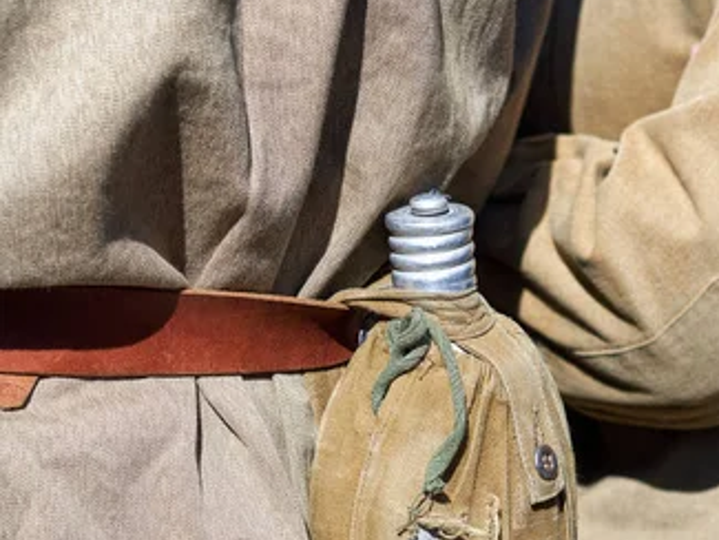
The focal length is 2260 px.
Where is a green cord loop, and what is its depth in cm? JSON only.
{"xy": [408, 359], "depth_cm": 81.7}
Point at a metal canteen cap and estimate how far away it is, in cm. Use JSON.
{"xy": [432, 244], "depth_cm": 83.5}
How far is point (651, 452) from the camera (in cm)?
110.2
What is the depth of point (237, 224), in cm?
80.8
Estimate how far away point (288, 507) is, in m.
0.82
